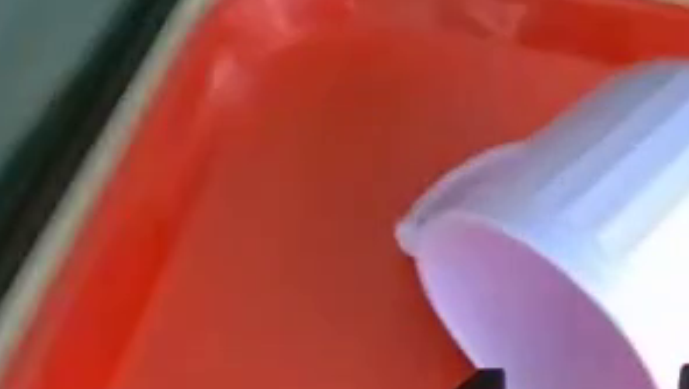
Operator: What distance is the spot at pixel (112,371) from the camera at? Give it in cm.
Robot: 24.4
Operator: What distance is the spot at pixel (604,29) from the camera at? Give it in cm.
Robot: 29.5
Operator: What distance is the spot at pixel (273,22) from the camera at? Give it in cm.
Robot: 31.2
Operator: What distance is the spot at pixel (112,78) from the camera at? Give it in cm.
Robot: 31.2
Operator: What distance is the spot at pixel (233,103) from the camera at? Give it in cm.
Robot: 29.9
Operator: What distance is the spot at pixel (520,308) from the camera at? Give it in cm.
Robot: 19.8
